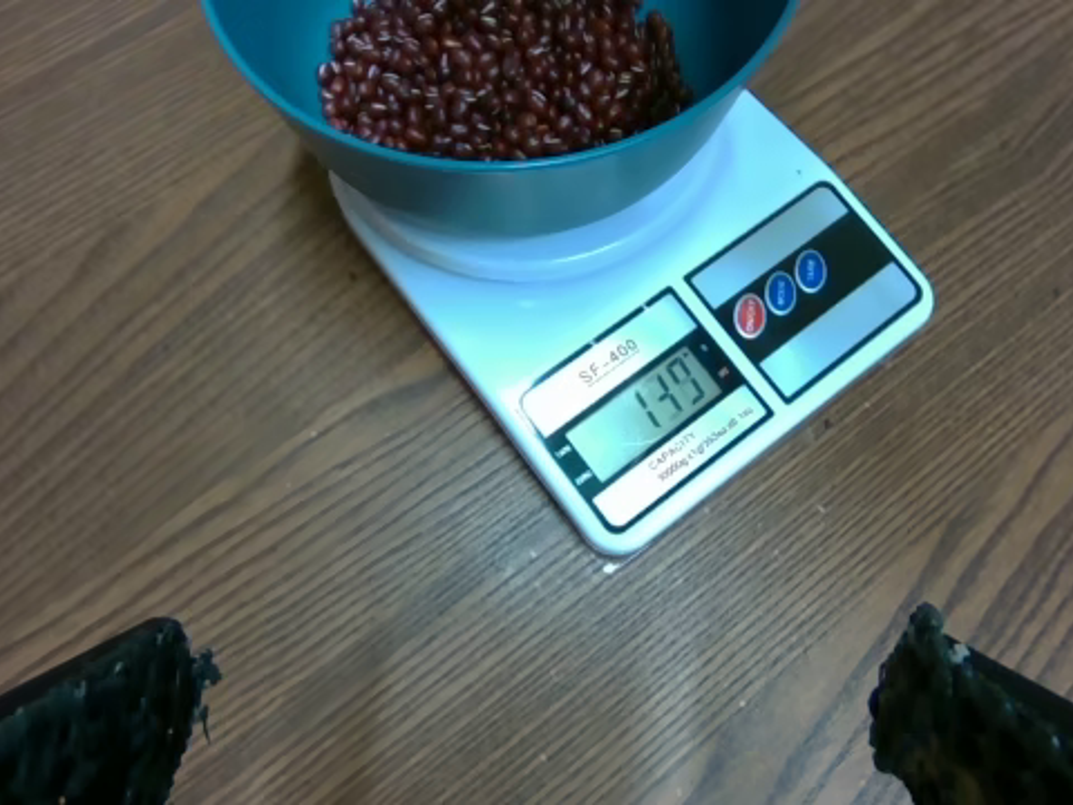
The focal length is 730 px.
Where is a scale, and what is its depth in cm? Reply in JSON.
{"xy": [707, 309], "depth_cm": 24.7}
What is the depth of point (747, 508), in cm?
24.5
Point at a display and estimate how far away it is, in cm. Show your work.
Position in the image: (656, 403)
Opposite edges: (584, 458), (704, 368)
Size in pixels = sqrt((704 - 584)**2 + (458 - 368)**2) = 150 px
Physical size ~ 5.0 cm
Depth = focal length * physical size / size in pixels = 730 * 5.0 / 150 = 24.3 cm
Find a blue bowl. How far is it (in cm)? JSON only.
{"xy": [537, 197], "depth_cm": 18.8}
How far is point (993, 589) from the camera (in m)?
0.24
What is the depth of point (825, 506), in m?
0.24
